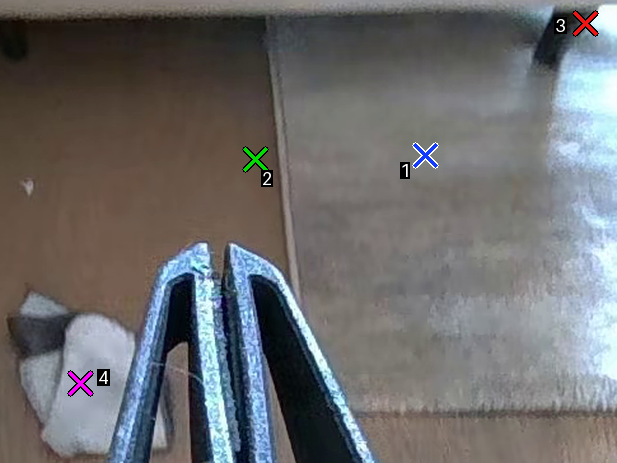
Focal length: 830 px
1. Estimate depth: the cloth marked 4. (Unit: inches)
28.6 inches
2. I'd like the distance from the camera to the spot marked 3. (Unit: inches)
41.7 inches
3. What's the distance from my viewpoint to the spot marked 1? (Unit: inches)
38.7 inches
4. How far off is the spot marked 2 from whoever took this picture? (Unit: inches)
37.5 inches
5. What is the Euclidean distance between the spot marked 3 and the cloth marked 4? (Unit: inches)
28.2 inches
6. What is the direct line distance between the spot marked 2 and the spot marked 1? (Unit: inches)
7.5 inches
